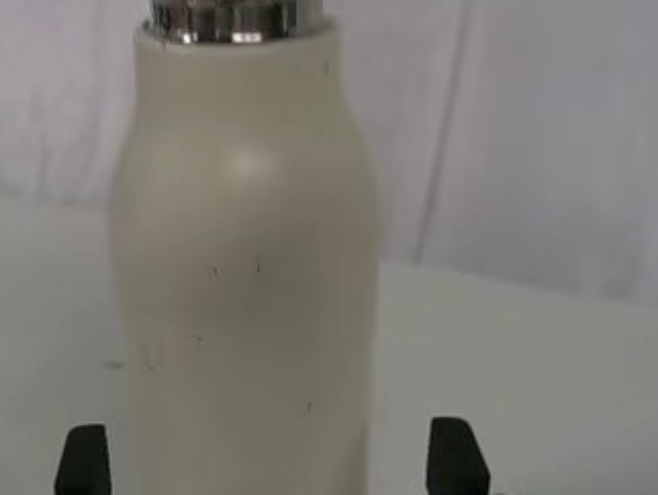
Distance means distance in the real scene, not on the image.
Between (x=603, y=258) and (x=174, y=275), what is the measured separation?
0.428m

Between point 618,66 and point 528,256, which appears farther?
point 528,256

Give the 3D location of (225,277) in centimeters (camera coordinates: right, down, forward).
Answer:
(-2.2, 0.6, 16.8)

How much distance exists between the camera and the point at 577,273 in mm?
554

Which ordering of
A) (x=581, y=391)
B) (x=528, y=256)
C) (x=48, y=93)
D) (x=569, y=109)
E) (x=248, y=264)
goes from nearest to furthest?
(x=248, y=264)
(x=581, y=391)
(x=569, y=109)
(x=528, y=256)
(x=48, y=93)

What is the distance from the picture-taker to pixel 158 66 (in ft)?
0.547

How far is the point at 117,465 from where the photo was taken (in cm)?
35.1

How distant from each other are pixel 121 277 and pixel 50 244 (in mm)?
394

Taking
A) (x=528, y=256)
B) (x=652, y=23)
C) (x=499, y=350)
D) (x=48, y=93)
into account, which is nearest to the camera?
(x=499, y=350)

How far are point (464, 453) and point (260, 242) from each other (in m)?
0.058

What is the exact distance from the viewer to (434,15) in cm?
50.9

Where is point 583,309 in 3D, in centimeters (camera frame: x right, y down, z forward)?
(14.4, 3.5, 48.3)

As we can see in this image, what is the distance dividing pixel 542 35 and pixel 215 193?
1.256 feet

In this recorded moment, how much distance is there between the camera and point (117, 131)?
2.041ft

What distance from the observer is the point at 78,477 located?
15.4 cm

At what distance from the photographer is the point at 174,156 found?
0.167 meters

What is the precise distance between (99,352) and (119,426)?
0.219 feet

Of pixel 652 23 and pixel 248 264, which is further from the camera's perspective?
pixel 652 23

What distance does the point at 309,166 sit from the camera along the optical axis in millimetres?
169

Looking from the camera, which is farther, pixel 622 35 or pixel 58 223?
pixel 58 223

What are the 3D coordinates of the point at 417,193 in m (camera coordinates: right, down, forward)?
(0.060, -0.038, 0.564)

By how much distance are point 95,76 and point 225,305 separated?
488 millimetres

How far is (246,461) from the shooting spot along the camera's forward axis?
18.6cm
